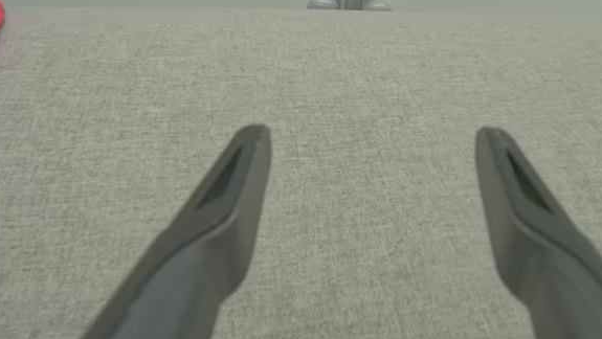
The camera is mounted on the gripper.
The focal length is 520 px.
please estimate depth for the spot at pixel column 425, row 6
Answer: 63.7 centimetres
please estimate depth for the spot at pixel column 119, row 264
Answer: 16.4 centimetres
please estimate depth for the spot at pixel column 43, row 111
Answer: 21.6 centimetres
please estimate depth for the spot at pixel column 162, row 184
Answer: 18.9 centimetres
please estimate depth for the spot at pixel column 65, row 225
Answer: 17.4 centimetres
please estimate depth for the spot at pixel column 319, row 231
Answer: 17.6 centimetres
